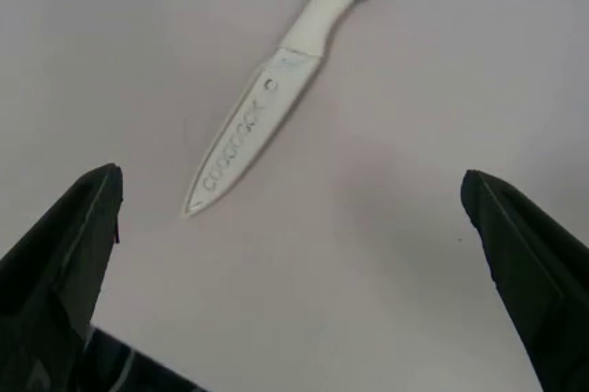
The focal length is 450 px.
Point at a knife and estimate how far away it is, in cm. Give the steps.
Pixel: (271, 97)
Edge pixels: (267, 62), (307, 89)
Apparent size = sqrt((307 - 267)**2 + (89 - 62)**2) = 48 px
True size ~ 3.0 cm
Depth = focal length * true size / apparent size = 450 * 3.0 / 48 = 28.1 cm
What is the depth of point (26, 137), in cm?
31.3
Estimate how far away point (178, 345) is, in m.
0.288
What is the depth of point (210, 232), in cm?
28.3
